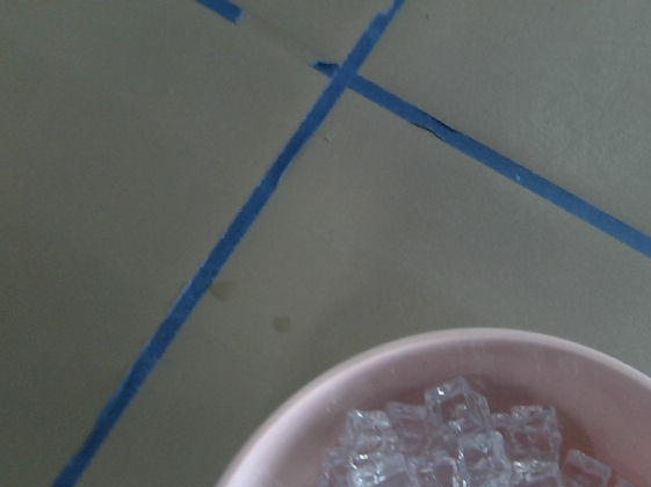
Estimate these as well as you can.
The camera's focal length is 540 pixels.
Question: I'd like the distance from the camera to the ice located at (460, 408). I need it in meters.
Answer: 0.230 meters

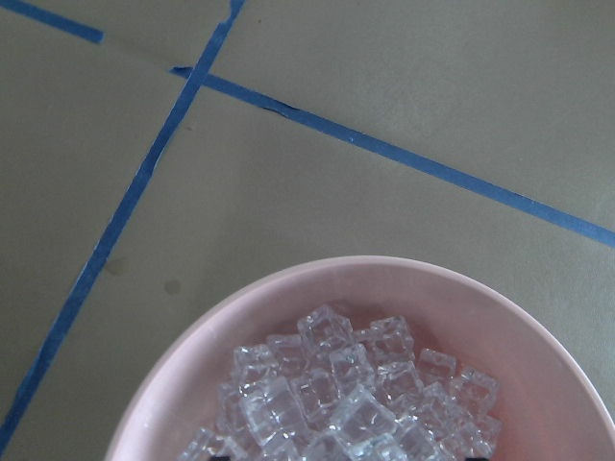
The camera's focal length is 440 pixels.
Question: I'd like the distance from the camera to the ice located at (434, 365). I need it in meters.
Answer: 0.231 meters

